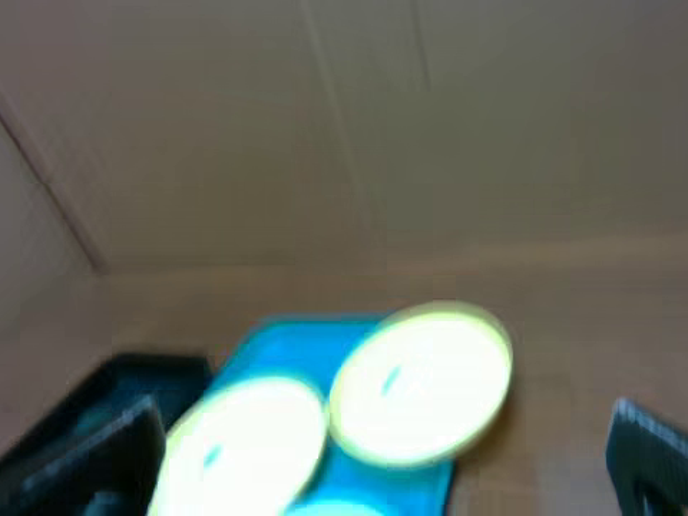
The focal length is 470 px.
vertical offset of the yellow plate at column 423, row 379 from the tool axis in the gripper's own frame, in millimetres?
244 millimetres down
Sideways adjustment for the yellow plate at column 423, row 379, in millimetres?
40 millimetres to the right
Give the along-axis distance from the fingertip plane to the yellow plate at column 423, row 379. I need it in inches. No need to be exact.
about 12 inches
